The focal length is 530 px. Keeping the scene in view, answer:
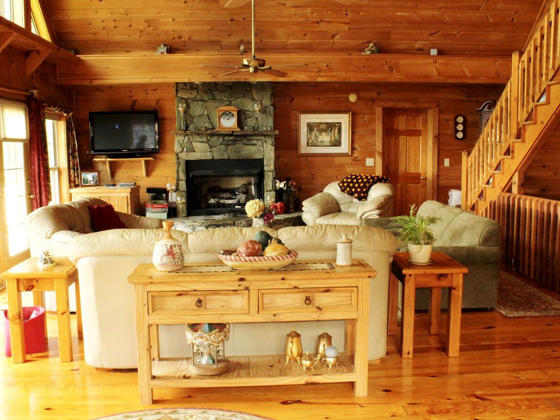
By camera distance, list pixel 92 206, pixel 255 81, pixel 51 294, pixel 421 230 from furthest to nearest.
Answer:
pixel 255 81
pixel 92 206
pixel 51 294
pixel 421 230

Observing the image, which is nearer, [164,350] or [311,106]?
[164,350]

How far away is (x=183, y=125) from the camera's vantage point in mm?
7816

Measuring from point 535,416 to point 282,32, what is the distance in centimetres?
620

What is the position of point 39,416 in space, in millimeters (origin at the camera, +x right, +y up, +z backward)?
(-1264, -1085, -2762)

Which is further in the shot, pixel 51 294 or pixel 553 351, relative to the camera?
pixel 51 294

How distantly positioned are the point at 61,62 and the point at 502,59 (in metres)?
6.17

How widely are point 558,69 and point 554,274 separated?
2016 millimetres

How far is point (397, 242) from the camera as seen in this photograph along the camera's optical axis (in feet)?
10.9

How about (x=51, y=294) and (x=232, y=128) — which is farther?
(x=232, y=128)

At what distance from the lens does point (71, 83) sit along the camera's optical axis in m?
7.29

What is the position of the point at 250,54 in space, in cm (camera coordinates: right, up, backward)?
(-41, 219, -740)

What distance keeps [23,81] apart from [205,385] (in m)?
5.00

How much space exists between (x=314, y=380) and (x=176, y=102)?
5776 mm

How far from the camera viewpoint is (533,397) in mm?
2930

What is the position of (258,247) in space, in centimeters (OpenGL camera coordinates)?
(-12, -21, -289)

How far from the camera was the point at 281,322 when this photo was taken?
3.01 meters

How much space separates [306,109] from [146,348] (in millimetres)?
6082

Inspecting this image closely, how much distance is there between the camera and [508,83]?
6215 mm

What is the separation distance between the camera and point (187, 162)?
26.2ft

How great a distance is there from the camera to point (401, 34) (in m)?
7.73

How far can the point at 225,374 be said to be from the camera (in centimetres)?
291

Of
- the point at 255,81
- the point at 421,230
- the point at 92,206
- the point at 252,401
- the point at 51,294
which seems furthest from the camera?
the point at 255,81
